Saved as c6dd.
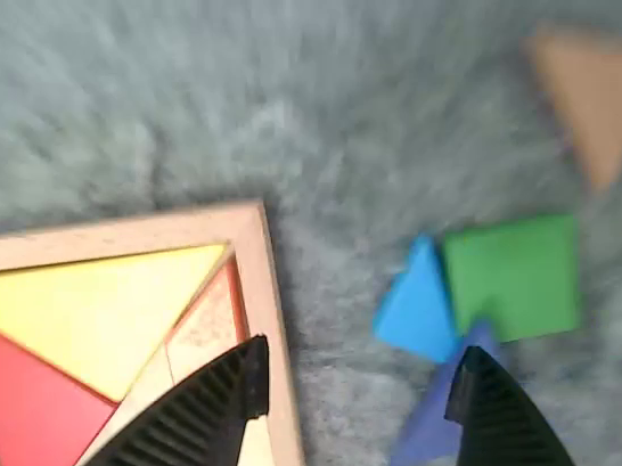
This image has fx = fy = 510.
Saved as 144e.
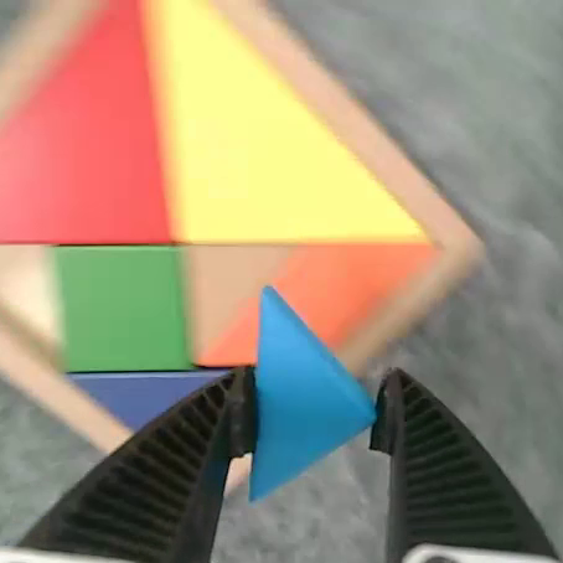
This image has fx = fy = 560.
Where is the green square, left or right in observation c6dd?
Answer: right
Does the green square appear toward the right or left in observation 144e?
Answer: left
